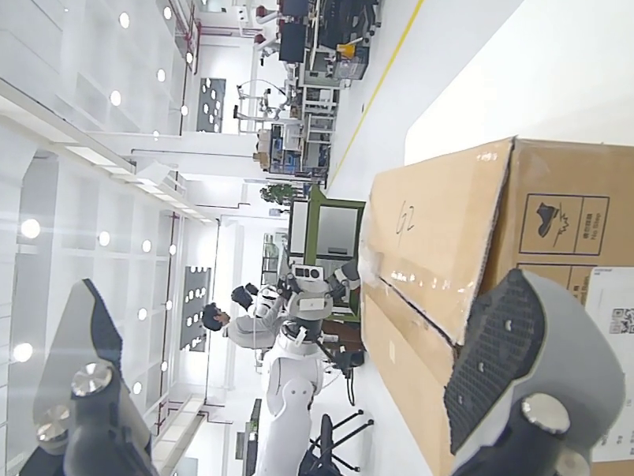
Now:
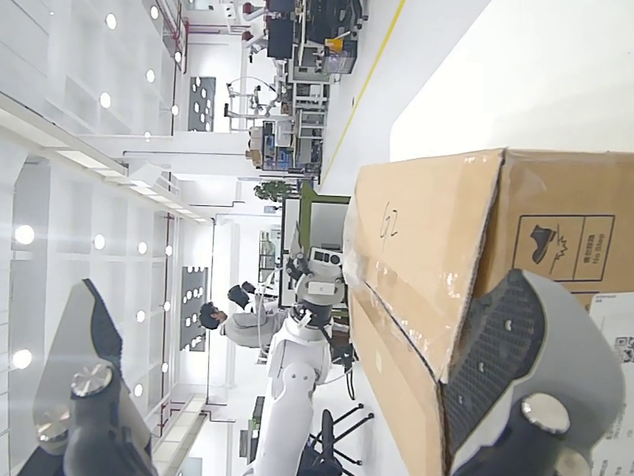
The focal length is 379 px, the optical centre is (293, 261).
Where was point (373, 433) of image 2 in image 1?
[372, 440]
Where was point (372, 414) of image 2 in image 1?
[372, 420]
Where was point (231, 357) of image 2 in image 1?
[231, 359]
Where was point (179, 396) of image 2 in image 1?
[177, 396]
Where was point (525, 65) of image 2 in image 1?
[548, 73]
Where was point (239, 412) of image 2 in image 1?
[237, 414]
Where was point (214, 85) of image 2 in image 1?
[224, 87]
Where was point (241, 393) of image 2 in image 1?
[240, 395]
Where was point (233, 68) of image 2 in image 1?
[244, 70]
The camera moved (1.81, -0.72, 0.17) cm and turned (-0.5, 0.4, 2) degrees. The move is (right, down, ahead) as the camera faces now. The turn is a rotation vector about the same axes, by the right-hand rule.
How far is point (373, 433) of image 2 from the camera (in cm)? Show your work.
Same point in image 1: (372, 440)
Lens distortion: small
Without the rotation = (372, 440) rotated by (0.5, -0.4, -2) degrees = (375, 433)
Parallax in x = 375 − 373 = 2 px, too small to triangulate
Depth ≈ 294.6 cm
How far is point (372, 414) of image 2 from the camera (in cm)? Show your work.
Same point in image 1: (372, 420)
Lens distortion: small
Without the rotation = (372, 420) rotated by (0.5, -0.4, -2) degrees = (374, 413)
Parallax in x = 374 − 372 = 2 px, too small to triangulate
Depth ≈ 300.5 cm
